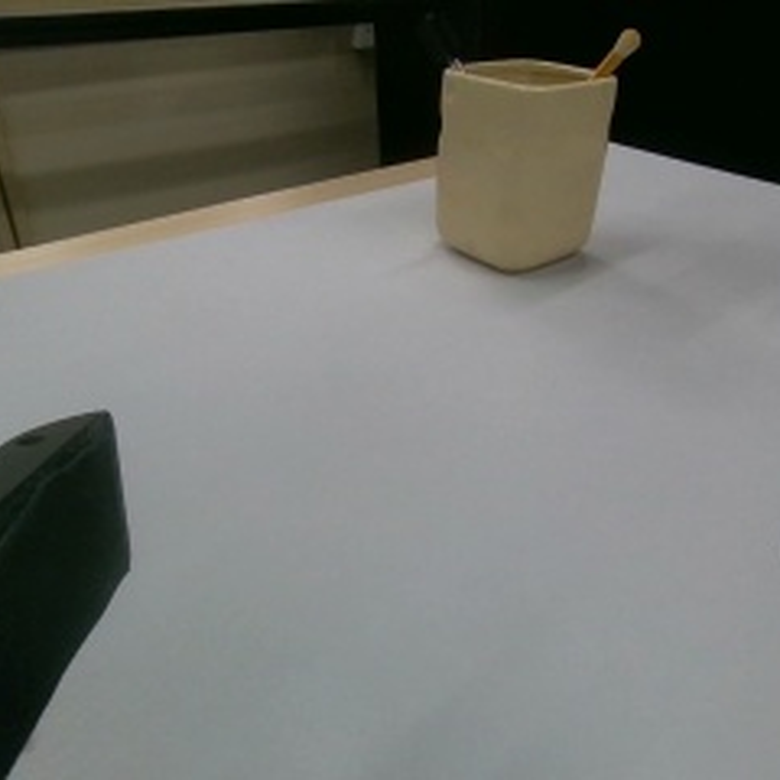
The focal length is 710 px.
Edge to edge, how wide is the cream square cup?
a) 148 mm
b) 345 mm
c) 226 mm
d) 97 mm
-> d) 97 mm
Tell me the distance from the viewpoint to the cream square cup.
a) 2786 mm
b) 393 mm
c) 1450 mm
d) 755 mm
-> b) 393 mm
